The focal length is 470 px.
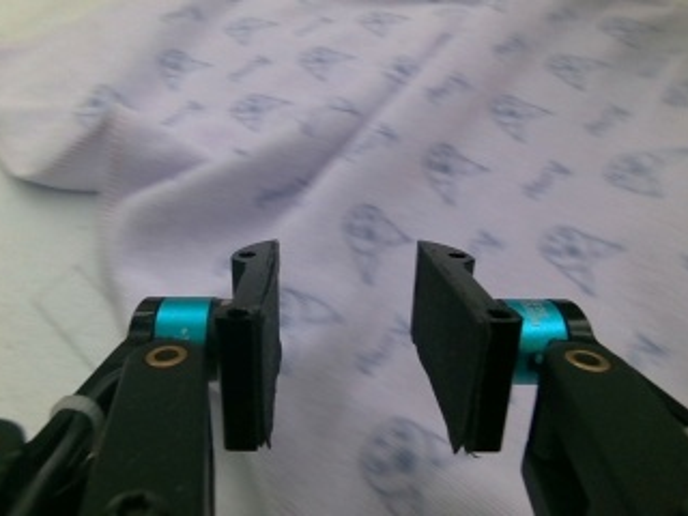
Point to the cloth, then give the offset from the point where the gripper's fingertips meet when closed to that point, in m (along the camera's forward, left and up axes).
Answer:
[495, 140], offset (0.109, -0.070, 0.062)

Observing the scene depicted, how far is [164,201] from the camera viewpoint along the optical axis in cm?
19.7

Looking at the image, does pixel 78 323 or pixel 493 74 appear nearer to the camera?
pixel 78 323

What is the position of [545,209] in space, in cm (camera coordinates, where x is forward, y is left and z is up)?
(19.8, -8.1, 2.0)

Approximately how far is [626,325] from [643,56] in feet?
0.573

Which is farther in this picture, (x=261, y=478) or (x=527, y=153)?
(x=527, y=153)

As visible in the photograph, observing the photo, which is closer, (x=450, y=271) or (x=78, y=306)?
(x=450, y=271)

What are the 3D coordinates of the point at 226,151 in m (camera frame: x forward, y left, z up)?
(0.216, 0.055, 0.050)

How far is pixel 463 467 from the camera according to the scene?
139 mm

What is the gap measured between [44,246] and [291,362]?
0.116 metres

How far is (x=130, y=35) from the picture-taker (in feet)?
0.906

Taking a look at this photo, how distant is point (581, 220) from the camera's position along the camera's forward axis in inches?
7.69

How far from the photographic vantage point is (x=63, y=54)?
264 mm

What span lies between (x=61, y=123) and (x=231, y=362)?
21.6 cm

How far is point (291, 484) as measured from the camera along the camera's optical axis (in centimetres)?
13.4

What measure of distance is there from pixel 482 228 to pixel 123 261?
14.3cm

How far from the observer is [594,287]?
17.7 centimetres

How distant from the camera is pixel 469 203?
19.9 cm
